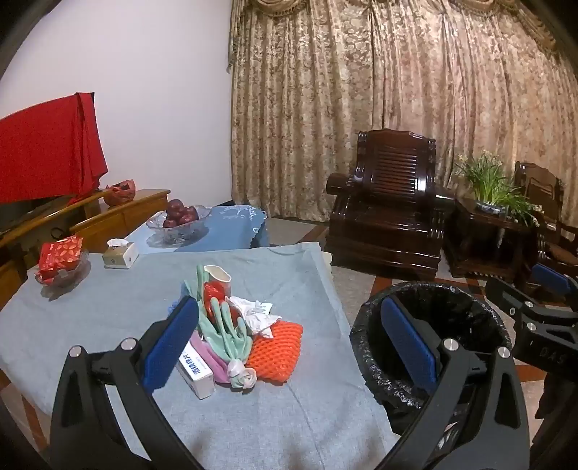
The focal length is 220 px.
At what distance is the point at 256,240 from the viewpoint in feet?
3.761

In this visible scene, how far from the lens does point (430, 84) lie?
135.6 centimetres

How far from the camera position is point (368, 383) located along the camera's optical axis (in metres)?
0.253

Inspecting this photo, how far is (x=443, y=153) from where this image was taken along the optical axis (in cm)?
154.3

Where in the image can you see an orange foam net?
[276, 353]

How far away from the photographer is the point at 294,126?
213.9 cm

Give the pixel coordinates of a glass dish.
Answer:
(74,273)

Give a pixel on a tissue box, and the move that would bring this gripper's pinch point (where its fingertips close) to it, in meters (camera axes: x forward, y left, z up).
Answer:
(120, 255), offset (0.420, 0.537, -0.022)

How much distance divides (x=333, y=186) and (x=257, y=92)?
1.686 m

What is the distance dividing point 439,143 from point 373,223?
3.687 feet

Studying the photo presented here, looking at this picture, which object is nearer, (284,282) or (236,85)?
(284,282)

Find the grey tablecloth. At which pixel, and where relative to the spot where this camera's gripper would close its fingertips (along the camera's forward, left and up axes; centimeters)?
[252,415], offset (9.6, 5.1, -20.7)

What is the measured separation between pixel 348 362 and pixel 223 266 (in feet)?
1.331

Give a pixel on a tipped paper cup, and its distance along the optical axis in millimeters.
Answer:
[216, 276], 427 millimeters

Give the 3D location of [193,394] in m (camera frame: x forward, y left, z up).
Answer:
(0.248, 0.145, -0.235)

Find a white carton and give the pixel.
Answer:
(195, 368)

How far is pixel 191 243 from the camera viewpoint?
75.6 centimetres

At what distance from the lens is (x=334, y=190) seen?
1395 millimetres

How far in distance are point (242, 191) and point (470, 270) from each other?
2.543 meters

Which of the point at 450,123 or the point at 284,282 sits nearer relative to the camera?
the point at 284,282

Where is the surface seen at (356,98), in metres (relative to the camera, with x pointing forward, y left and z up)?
(1.721, -0.617, 1.295)

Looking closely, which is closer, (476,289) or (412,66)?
(476,289)

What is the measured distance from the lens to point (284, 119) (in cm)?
213.9
